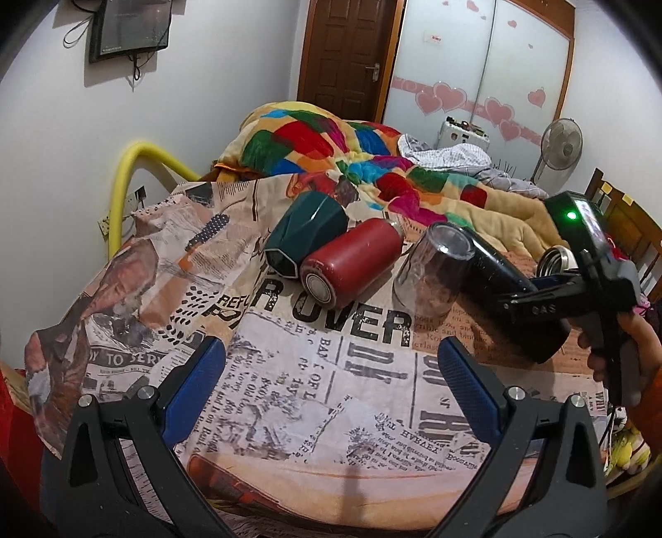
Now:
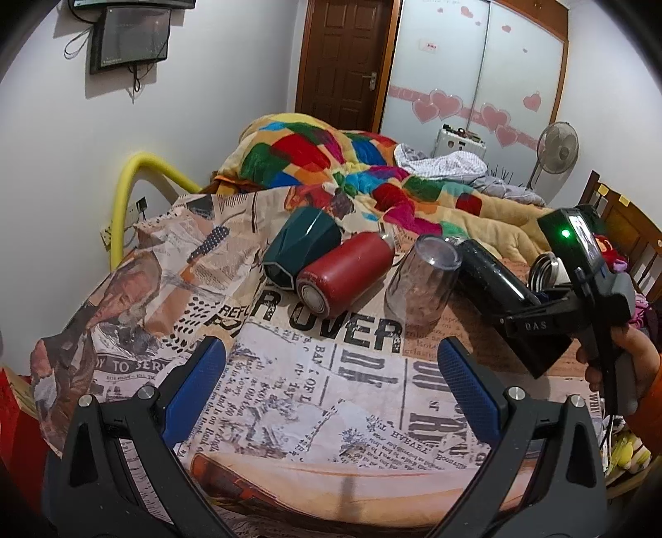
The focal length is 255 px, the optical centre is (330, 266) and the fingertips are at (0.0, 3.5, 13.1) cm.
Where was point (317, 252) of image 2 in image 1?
[322, 239]
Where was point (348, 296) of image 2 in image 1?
[356, 285]
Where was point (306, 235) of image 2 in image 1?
[311, 220]
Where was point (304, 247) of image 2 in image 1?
[309, 233]
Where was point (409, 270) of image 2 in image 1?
[420, 258]
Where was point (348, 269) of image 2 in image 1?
[355, 256]
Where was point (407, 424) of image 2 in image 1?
[417, 423]
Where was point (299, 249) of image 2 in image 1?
[304, 235]
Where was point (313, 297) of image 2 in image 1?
[319, 286]
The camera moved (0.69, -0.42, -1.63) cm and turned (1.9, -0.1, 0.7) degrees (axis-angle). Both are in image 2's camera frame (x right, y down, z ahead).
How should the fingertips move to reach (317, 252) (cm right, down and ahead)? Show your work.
Match in image 1: (322, 239)
Lens distortion: small
Without the rotation = (322, 239) rotated by (-1.9, 0.1, -0.7) degrees = (322, 248)
Disparity in x = 322 − 317 = 5 px, too small to triangulate
Estimated depth ≈ 27.8 cm
Right of the camera = (x − centre x) × depth / focal length = (317 − 330) × 27.8 / 255 = -1.4 cm
Down from the camera = (y − centre y) × depth / focal length = (252 − 266) × 27.8 / 255 = -1.5 cm
Offset = (right, down, depth) − fingertips = (-1.4, -1.5, 27.8) − (0.0, 3.5, 13.1) = (-1.4, -5.0, 14.7) cm
Between the fingers? no
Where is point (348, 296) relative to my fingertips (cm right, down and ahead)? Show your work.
Match in image 1: (356, 285)
Lens distortion: small
Without the rotation = (356, 285) rotated by (-1.9, 0.1, -0.7) degrees = (357, 293)
Disparity in x = 357 − 348 = 9 px, too small to triangulate
Estimated depth ≈ 25.4 cm
Right of the camera = (x − centre x) × depth / focal length = (348 − 330) × 25.4 / 255 = 1.8 cm
Down from the camera = (y − centre y) × depth / focal length = (296 − 266) × 25.4 / 255 = 3.0 cm
Offset = (right, down, depth) − fingertips = (1.8, 3.0, 25.4) − (0.0, 3.5, 13.1) = (1.8, -0.5, 12.3) cm
Between the fingers? no
